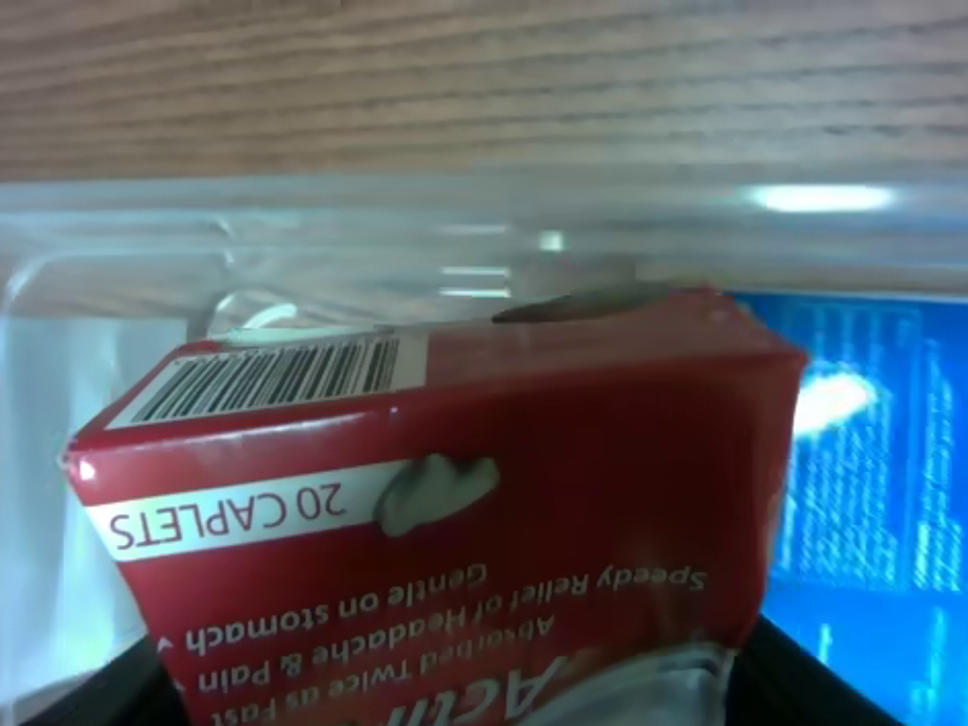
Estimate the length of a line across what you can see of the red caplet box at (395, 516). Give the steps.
Actual size ≈ 6.6 cm
Edges: (93, 521), (772, 512)
Size in the image = √((772 − 93)² + (521 − 512)²) = 679 px
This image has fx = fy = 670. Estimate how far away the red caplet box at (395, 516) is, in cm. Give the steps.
Distance = focal length × actual size / size in the image = 670 × 6.6 / 679 = 6.5 cm
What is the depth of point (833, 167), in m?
0.160
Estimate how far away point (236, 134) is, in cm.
19.8
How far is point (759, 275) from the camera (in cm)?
16.5
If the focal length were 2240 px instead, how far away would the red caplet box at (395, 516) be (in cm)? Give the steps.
Distance = focal length × actual size / size in the image = 2240 × 6.6 / 679 = 21.8 cm
